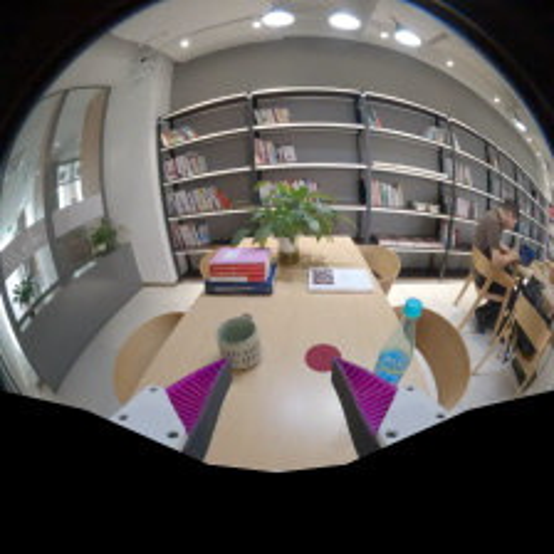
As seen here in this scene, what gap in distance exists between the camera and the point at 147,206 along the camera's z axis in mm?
2038

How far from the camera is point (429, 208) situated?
6.066 feet

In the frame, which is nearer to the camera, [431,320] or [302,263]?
[431,320]

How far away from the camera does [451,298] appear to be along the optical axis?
1.806m

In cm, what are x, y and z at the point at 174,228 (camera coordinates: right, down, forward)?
(-124.0, -57.0, 234.1)

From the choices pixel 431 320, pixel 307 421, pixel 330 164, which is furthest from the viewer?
pixel 330 164

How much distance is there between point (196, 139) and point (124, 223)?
4.516 feet

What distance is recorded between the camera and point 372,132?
1.706m

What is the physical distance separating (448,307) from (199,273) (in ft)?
9.797

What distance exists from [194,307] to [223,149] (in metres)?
2.027

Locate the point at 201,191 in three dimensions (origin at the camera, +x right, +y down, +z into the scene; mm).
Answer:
(-824, -915, 2111)

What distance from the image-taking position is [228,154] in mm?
2059

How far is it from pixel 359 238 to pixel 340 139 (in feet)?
3.683

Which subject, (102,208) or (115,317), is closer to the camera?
(115,317)

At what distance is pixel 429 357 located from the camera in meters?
0.582

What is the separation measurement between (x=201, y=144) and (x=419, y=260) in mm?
3028

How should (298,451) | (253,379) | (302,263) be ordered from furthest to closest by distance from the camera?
(302,263)
(253,379)
(298,451)

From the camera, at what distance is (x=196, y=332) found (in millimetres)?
595

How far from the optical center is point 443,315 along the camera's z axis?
1.587 metres

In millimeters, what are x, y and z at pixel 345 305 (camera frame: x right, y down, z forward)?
(218, 95, 677)

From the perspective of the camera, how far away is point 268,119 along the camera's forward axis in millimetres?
1725

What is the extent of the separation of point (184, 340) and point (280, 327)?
0.283 metres
